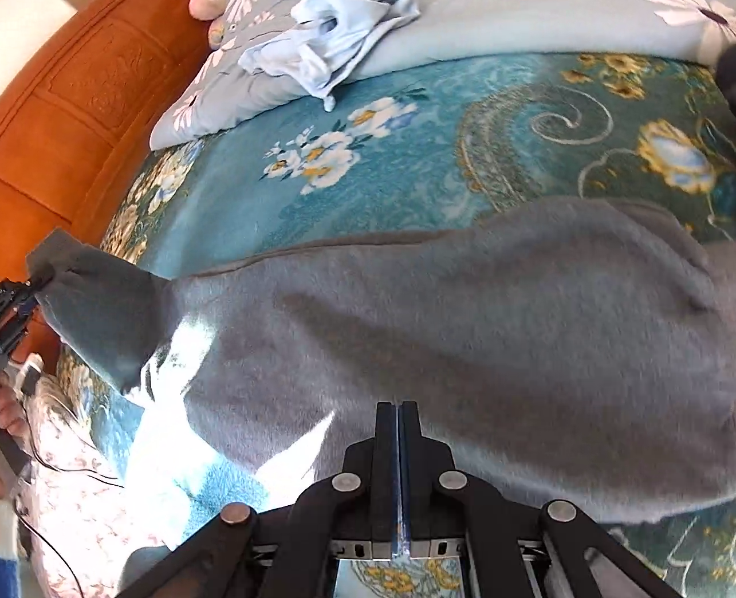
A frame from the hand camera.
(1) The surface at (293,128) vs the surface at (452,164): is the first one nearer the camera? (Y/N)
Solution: N
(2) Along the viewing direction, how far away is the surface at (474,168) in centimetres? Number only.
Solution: 28.1
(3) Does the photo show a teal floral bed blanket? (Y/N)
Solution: Y
